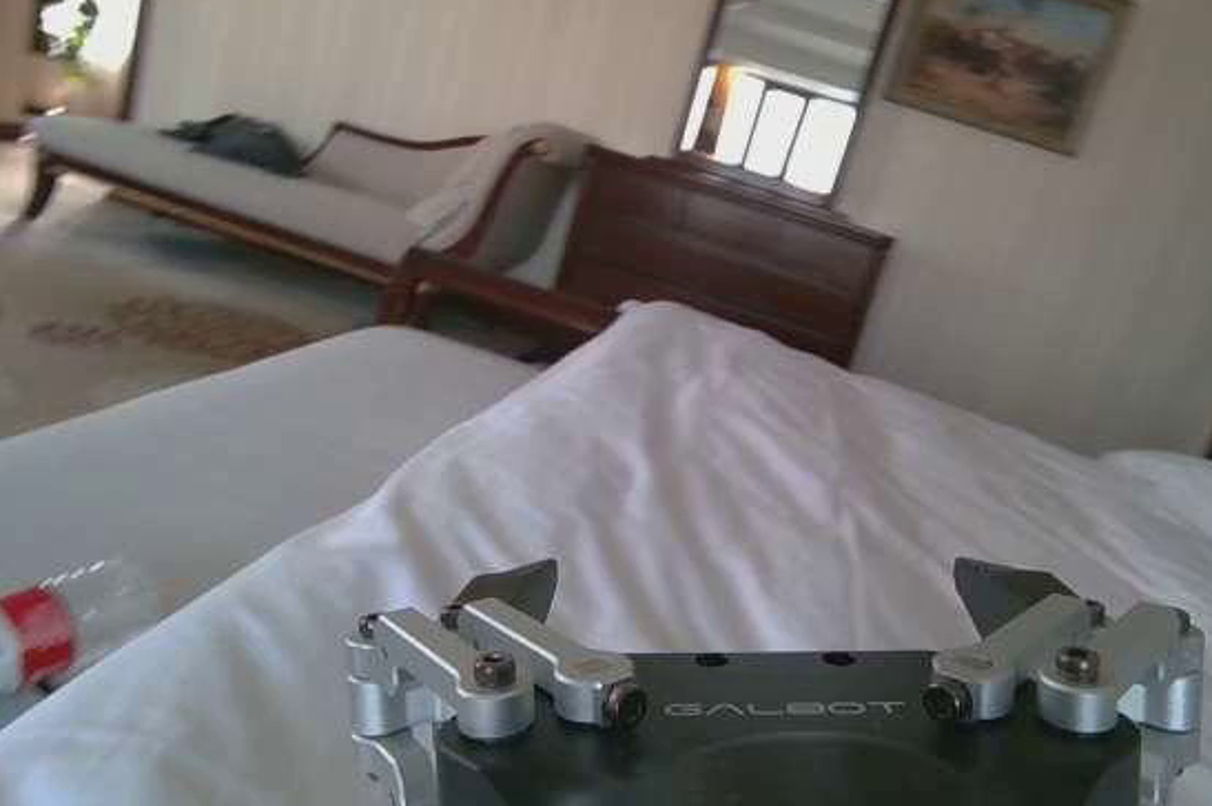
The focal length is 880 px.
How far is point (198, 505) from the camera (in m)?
0.86
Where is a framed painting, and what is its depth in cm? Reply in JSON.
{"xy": [1009, 45], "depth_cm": 343.5}
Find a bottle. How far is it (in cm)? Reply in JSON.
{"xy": [58, 625], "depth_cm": 56.9}
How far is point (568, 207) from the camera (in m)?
3.42
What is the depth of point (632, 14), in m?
3.55
